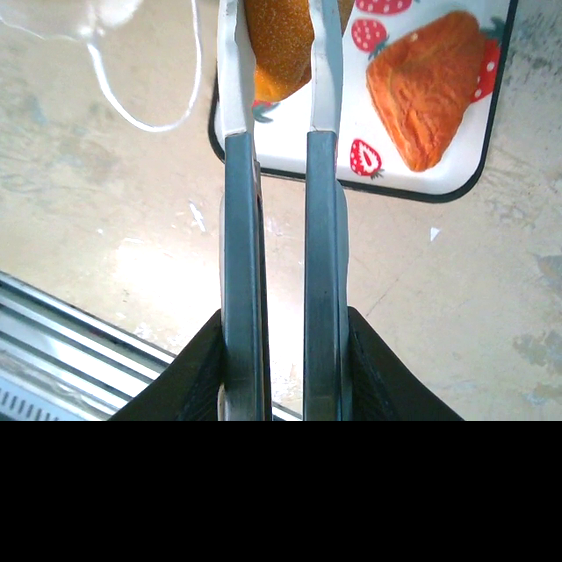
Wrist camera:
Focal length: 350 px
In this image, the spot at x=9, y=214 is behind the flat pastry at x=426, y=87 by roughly 95 mm.
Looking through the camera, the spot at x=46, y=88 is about 371 mm away.
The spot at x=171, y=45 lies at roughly 356 mm from the camera.
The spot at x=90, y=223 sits 375 mm from the camera.
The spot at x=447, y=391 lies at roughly 349 mm from the camera.
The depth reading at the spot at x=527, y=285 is 336 mm.
